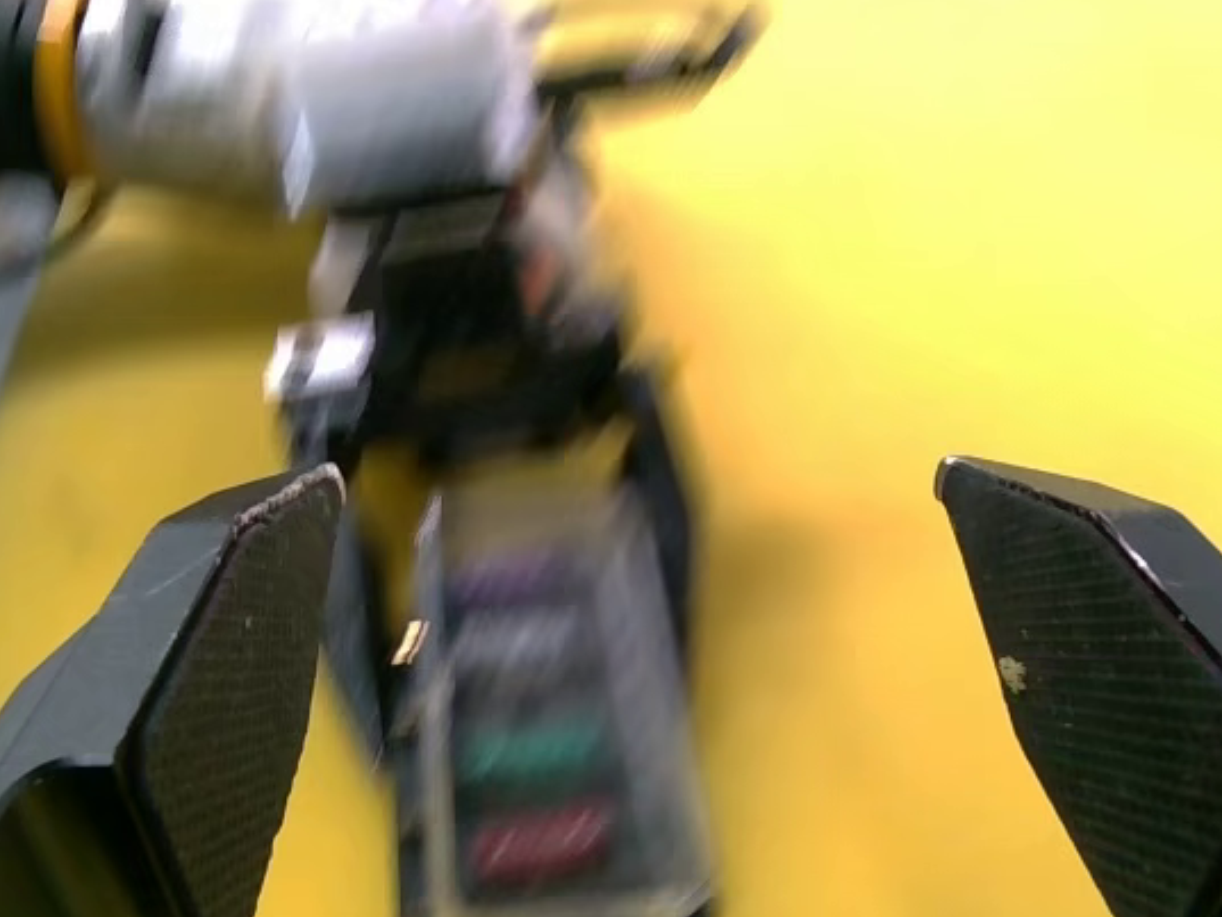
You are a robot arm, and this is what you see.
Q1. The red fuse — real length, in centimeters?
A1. My estimate is 2.1 centimetres.

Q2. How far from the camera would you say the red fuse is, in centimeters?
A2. The depth is 13.2 centimetres.

